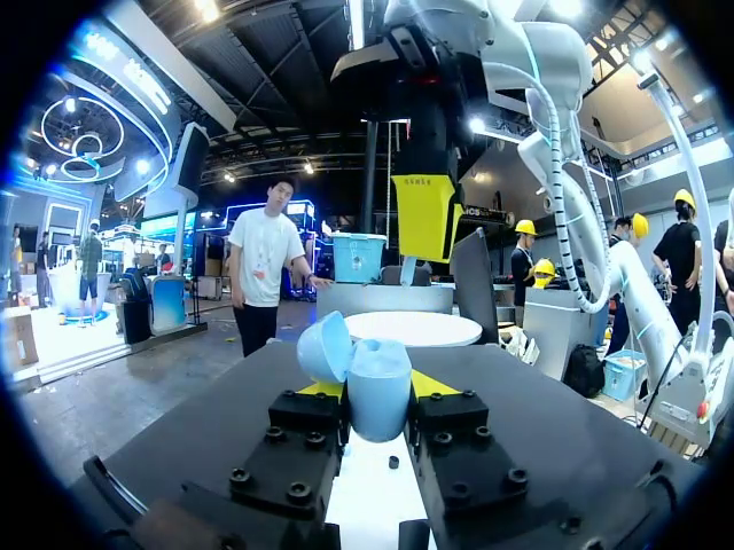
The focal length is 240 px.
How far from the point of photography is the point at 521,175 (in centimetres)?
428.1

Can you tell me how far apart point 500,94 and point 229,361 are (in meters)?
4.104

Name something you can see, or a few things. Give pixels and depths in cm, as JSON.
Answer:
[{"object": "case", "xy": [375, 389], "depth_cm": 8.2}]

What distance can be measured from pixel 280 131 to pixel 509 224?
19.440 ft

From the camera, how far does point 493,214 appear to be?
16.892 ft

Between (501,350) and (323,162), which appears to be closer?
(501,350)

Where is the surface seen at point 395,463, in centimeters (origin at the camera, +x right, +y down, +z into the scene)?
(1.7, 18.5, 19.2)

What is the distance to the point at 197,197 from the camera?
8.245 feet

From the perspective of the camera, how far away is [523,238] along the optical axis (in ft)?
7.044

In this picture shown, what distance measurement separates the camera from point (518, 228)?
82.65 inches

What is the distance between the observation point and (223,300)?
4.915 metres

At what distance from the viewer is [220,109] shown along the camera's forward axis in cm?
232.1

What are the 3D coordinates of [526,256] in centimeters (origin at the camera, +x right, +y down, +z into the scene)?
(152.1, -25.0, 212.3)

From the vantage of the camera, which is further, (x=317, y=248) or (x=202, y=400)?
(x=317, y=248)

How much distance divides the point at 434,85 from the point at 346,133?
5832mm

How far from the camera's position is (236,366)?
43.2cm

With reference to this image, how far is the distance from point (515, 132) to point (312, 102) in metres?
3.800

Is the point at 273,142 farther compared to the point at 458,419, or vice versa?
the point at 273,142
